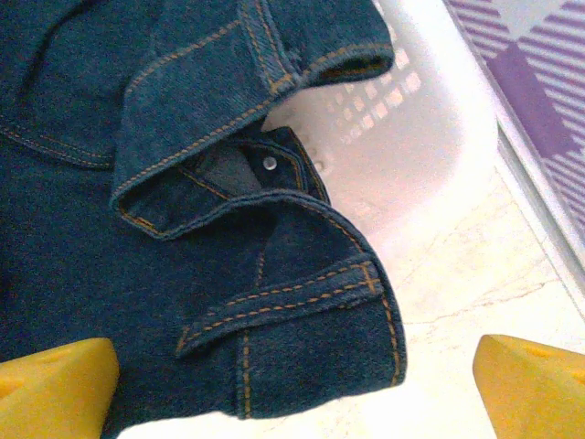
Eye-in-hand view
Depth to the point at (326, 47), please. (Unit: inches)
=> Approximately 4.6 in
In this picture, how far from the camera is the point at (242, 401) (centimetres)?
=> Approximately 8.5 cm
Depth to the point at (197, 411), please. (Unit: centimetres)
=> Approximately 9.0 cm
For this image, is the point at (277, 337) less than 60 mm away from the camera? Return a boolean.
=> False
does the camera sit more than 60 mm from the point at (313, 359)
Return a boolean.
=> True
